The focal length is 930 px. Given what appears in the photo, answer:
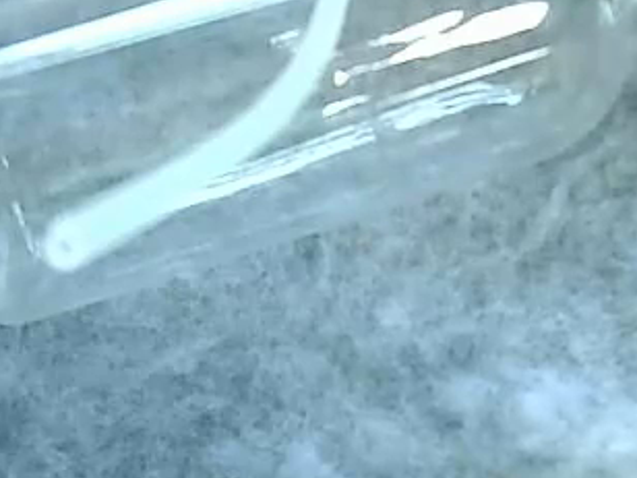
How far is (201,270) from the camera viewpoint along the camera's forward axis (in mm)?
143

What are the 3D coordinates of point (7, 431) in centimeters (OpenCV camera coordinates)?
(-4.7, 2.9, 13.8)

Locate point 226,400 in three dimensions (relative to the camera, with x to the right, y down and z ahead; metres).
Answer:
(-0.014, 0.024, 0.137)

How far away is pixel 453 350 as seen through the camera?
0.452 feet

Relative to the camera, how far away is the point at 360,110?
148 millimetres

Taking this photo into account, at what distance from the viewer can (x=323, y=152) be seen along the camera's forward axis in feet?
0.481

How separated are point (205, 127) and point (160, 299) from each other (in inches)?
1.11

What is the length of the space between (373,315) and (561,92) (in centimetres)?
4.5

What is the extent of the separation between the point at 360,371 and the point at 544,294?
1.17 inches

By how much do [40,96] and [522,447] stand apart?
0.093 m

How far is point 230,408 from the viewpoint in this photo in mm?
137

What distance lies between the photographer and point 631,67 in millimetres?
148

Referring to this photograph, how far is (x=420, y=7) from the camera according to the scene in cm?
15.2

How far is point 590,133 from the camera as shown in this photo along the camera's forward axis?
145 mm

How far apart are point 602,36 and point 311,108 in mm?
47

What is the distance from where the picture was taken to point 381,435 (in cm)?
13.5

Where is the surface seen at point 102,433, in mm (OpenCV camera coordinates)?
(-32, 29, 137)

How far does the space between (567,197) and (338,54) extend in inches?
1.65
